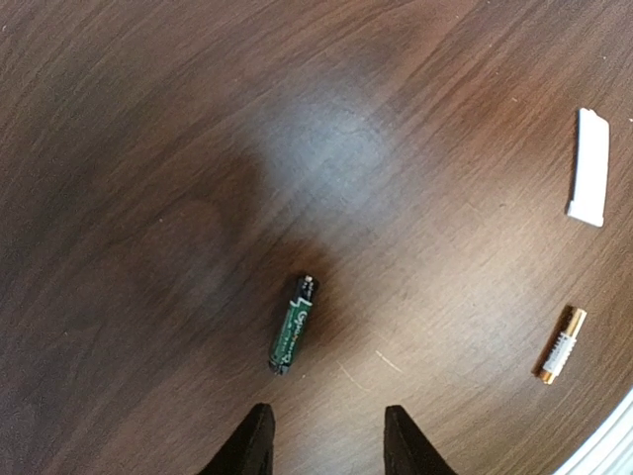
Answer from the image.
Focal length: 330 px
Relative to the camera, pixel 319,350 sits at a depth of 14 cm.
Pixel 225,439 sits 15 cm from the camera.
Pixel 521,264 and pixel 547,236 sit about 2 cm from each other.
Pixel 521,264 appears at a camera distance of 14 cm.
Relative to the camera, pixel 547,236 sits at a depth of 14 cm.
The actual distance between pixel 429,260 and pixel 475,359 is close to 6 cm.
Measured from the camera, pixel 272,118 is 13 cm away.
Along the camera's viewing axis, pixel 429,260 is 14 cm out.
